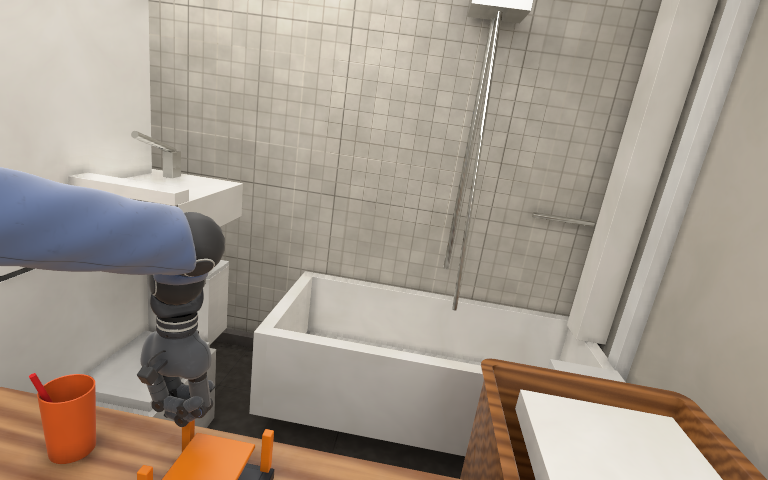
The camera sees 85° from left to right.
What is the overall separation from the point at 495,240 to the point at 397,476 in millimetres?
1595

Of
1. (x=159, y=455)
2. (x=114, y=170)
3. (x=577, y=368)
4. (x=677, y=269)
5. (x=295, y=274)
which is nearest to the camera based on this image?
(x=159, y=455)

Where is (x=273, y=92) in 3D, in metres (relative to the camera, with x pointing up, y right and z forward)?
(0.750, -0.562, 2.144)

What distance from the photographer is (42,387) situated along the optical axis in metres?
0.69

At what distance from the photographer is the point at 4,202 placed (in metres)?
0.36

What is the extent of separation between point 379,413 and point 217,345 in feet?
3.98

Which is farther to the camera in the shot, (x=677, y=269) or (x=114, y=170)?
(x=677, y=269)

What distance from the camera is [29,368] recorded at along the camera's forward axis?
4.163 feet

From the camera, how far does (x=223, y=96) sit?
217.8cm

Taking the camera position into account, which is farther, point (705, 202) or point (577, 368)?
point (577, 368)

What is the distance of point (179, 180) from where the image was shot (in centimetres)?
161.5

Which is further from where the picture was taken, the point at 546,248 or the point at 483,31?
the point at 546,248

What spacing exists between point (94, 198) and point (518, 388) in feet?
4.22

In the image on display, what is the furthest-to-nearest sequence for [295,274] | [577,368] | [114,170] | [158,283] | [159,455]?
[295,274] > [577,368] > [114,170] > [159,455] > [158,283]

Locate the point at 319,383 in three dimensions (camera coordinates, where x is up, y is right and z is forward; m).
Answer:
(-0.592, -0.266, 1.739)

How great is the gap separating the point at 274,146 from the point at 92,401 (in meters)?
1.68

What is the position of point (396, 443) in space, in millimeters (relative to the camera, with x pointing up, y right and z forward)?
(-936, 57, 1938)

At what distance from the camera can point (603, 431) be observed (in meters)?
1.12

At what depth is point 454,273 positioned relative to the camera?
2.30m

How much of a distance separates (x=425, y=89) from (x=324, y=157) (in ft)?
2.02

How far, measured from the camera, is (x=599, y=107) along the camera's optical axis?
2.00 metres

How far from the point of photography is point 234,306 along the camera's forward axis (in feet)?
8.23

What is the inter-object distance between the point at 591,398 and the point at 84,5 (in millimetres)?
1950
